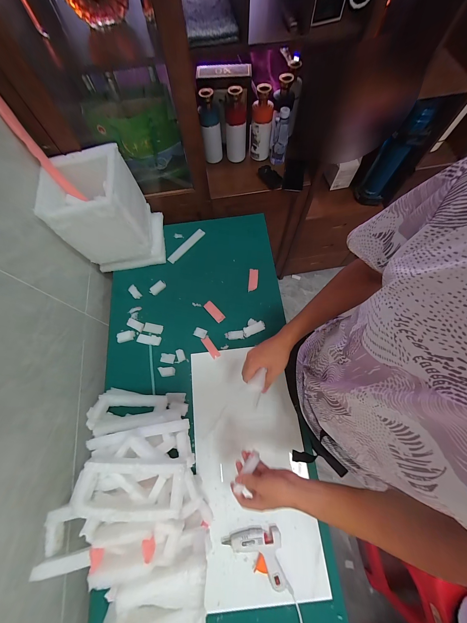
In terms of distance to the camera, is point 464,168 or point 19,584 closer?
point 464,168

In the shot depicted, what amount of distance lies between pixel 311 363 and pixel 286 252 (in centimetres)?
92.2

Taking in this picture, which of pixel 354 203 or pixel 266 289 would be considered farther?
pixel 354 203

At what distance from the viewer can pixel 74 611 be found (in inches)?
20.44

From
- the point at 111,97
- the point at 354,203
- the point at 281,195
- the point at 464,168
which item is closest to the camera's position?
the point at 464,168

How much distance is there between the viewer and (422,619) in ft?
2.357

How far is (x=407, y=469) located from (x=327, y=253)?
1231 mm

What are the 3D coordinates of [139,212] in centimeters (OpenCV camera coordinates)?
(-29.8, -31.2, 71.4)

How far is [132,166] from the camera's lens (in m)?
0.754

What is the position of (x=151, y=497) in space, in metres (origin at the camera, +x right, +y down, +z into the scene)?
(-0.155, 0.348, 0.425)

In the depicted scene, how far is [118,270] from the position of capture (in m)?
0.815

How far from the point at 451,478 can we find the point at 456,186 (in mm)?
256

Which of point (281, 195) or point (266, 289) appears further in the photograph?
point (281, 195)

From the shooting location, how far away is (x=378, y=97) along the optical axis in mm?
697

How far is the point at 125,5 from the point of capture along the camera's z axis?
51.4 centimetres

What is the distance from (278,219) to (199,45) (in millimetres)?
612

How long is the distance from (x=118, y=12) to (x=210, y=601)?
1362 mm

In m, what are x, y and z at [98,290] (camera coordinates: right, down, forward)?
(-0.487, -0.077, 0.819)

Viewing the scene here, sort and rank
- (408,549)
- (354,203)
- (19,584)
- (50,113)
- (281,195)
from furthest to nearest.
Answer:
(354,203), (281,195), (50,113), (19,584), (408,549)

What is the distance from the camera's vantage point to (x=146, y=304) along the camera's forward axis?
0.773 meters

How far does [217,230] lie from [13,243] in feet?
1.910

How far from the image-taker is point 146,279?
0.803m

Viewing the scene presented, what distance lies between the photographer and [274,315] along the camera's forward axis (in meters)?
0.745
